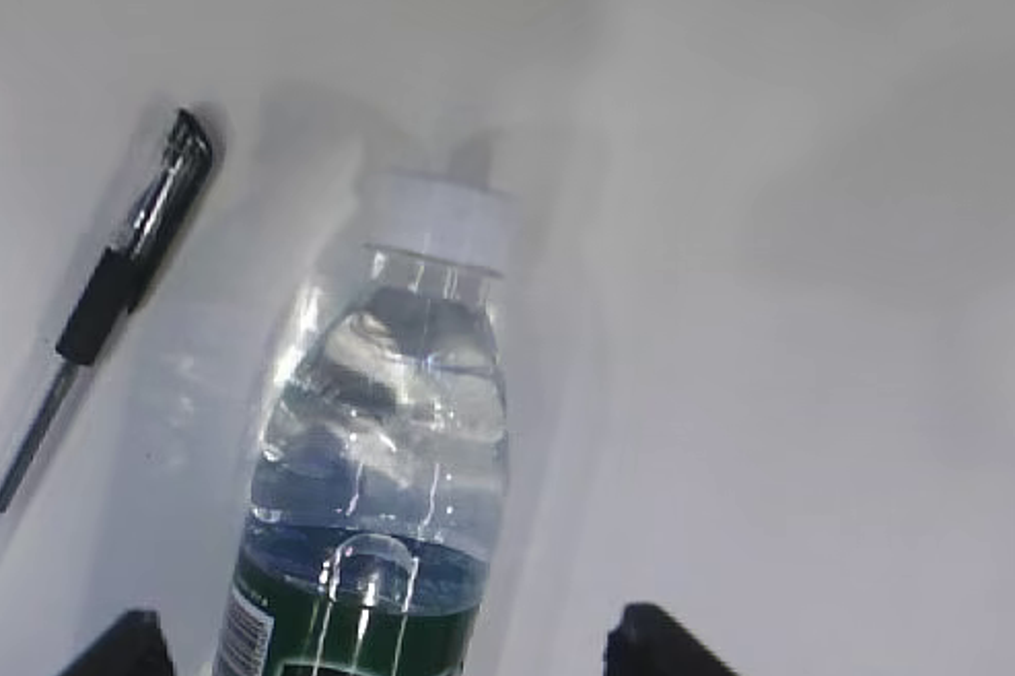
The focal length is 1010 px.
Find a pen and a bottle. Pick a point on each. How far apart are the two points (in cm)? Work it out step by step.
Pen: at (132, 256), depth ~ 25.0 cm
Bottle: at (379, 472), depth ~ 21.8 cm
Offset in the image plane ~ 8.0 cm
Depth offset = 25.0 - 21.8 = 3.2 cm
Total distance = sqrt(offset in the image plane**2 + depth offset**2) = sqrt(8.0**2 + 3.2**2) = 8.6 cm
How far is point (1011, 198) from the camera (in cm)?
26.7
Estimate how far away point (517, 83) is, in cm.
25.5
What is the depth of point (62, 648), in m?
0.28
